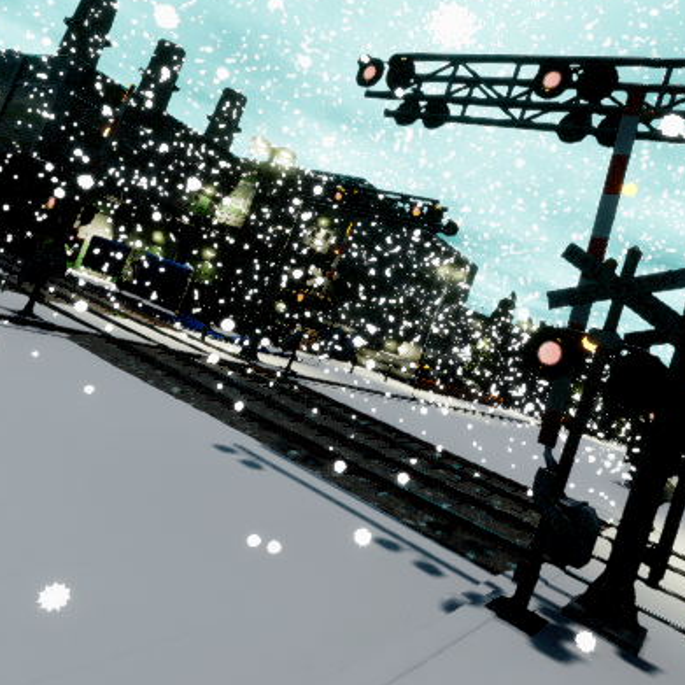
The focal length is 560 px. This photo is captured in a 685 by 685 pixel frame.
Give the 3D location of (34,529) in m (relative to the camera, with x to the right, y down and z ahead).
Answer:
(-3.14, 1.93, 6.57)

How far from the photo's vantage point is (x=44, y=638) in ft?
16.3

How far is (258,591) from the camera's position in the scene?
663cm

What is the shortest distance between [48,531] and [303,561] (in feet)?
9.68

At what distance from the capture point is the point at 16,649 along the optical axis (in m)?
4.74

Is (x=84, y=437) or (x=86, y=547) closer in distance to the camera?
(x=86, y=547)

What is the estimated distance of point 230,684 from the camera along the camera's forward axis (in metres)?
4.99

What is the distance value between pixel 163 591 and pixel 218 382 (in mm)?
12479

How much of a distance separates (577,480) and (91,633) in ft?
77.4

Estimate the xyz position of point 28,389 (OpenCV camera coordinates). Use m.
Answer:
(-5.73, 0.83, 11.65)

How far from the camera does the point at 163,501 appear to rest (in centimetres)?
832

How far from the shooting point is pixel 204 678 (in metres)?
4.97

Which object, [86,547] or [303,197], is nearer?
[86,547]

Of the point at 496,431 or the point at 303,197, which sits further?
the point at 496,431

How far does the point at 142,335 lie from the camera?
21664 mm

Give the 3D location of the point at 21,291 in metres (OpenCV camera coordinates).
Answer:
(-11.65, -2.01, 22.92)

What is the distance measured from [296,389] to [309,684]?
58.5 ft

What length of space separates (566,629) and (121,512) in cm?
594

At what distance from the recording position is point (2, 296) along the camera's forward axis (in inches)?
804

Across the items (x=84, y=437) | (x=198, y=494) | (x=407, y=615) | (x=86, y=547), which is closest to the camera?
(x=86, y=547)

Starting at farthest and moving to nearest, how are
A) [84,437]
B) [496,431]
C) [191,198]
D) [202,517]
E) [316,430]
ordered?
1. [191,198]
2. [496,431]
3. [316,430]
4. [84,437]
5. [202,517]

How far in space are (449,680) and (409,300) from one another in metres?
52.5

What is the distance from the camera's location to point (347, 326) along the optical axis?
5081cm
